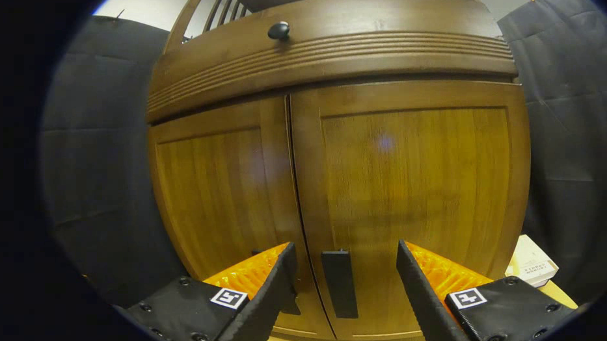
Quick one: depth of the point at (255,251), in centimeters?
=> Roughly 25.1 cm.
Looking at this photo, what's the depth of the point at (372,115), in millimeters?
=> I'd say 182 mm.
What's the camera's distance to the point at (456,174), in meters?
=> Roughly 0.166 m from the viewpoint.
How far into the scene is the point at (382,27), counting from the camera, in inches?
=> The depth is 6.4 in.
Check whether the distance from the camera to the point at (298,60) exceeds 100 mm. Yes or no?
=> Yes
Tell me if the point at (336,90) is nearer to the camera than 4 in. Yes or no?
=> No
